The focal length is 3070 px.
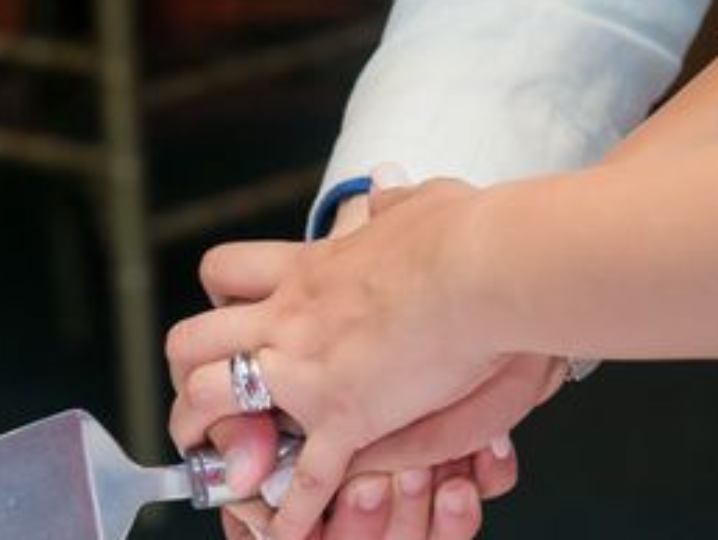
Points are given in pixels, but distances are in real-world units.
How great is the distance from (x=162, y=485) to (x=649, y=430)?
1.49m

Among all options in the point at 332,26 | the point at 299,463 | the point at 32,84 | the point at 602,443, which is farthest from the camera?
the point at 32,84

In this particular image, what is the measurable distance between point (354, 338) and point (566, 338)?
0.44ft

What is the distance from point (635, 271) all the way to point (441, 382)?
0.16 metres

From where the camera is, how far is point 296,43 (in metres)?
3.63

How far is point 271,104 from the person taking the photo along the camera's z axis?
5.05 meters

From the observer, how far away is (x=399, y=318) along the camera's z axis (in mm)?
1157

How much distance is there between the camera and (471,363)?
115cm

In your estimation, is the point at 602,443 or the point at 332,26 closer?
the point at 602,443

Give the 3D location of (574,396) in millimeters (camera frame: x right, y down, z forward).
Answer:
(194, 114, 2761)

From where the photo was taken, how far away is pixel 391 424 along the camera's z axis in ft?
4.01

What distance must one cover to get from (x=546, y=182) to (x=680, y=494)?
1659mm

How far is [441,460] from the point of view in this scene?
1292mm

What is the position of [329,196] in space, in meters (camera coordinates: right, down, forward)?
(-0.01, -0.03, 1.38)

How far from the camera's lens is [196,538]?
342cm

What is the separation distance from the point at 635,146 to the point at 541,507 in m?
1.60

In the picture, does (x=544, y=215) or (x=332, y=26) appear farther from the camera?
(x=332, y=26)

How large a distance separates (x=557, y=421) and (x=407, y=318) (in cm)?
166

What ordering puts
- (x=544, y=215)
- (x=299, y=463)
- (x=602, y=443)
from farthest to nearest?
(x=602, y=443) > (x=299, y=463) > (x=544, y=215)

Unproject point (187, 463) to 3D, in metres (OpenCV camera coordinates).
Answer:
(-0.07, 0.08, 1.29)

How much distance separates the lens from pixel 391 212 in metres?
1.20

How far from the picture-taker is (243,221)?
426 cm
